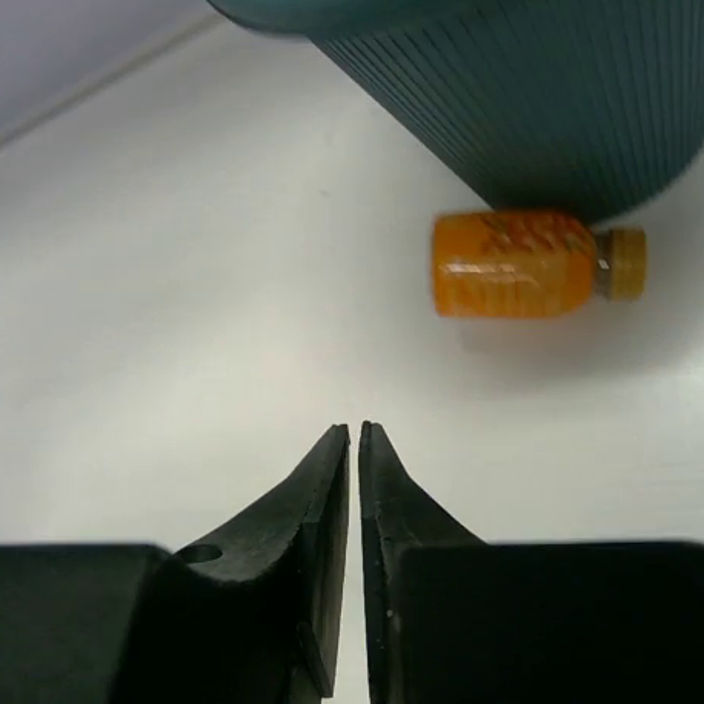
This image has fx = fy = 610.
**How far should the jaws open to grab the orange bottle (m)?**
0.06

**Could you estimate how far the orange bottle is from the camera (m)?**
0.33

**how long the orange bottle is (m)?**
0.11

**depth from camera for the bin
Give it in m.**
0.24

